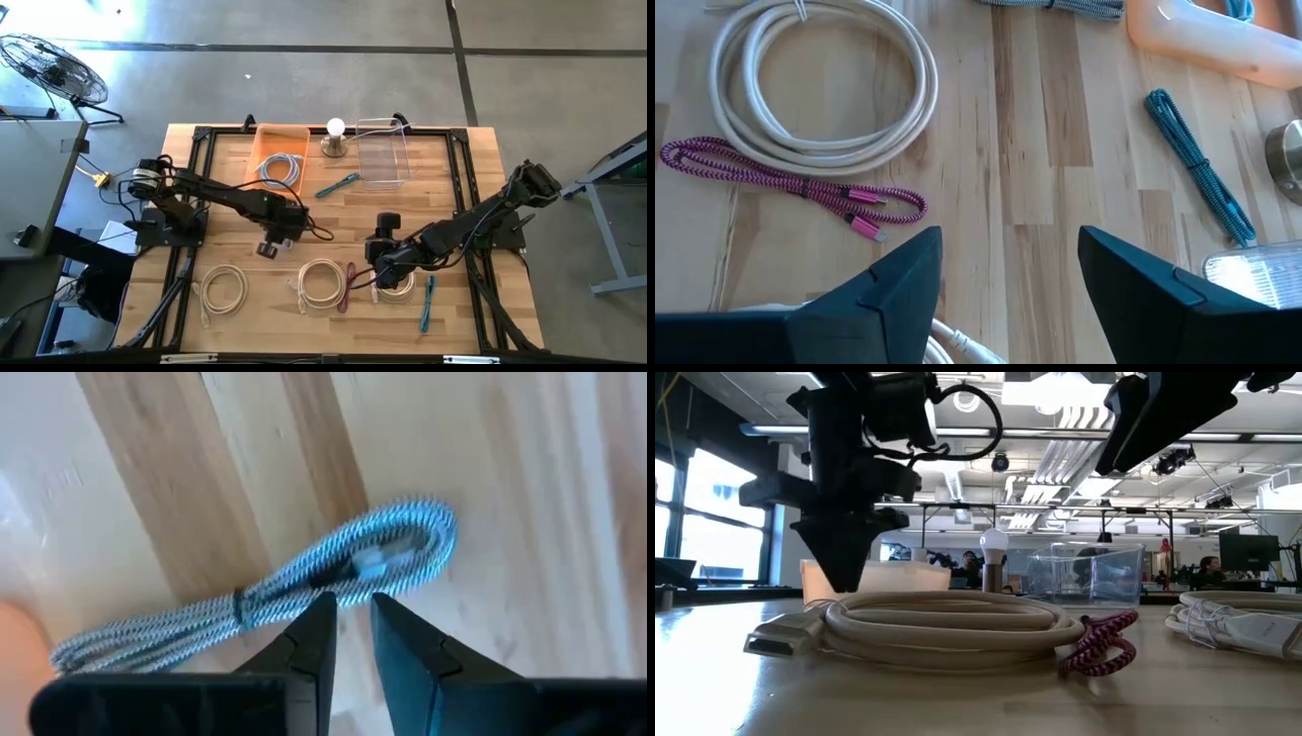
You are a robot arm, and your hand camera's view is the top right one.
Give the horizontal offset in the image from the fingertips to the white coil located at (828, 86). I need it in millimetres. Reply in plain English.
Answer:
Lining my fingers up with the white coil located at (828, 86) takes a sideways move of 130 mm to the left.
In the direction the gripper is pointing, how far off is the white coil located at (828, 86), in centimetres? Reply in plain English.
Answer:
The white coil located at (828, 86) lies ahead of the gripper tips, along the gripper axis, by 15.9 cm.
